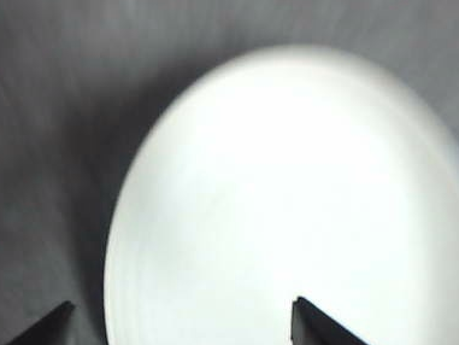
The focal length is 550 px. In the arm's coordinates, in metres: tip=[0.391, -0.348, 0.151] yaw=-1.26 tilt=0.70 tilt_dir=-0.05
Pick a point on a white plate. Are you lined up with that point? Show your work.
White plate: at (311, 244)
Spot straight below the gripper: (119, 328)
Error right in the picture ≈ 0.097 m
Error up in the picture ≈ 0.041 m
Picture right, in the arm's axes = (cos(yaw), sin(yaw)) = (cos(-1.26), sin(-1.26)) = (0.306, -0.952)
Picture up, in the arm's axes = (-sin(yaw), cos(yaw)) = (0.952, 0.306)
Move = error right × picture right + error up × picture up = 0.097 × (0.306, -0.952) + 0.041 × (0.952, 0.306) = (0.069, -0.080) m
Goal = tip + move = (0.391, -0.348) + (0.069, -0.080) = (0.460, -0.428) m
Distance to move = √(0.069² + (-0.080)²) = 0.106 m
Lined up (within 0.02 m)? 0.106 ≥ 0.02, so no
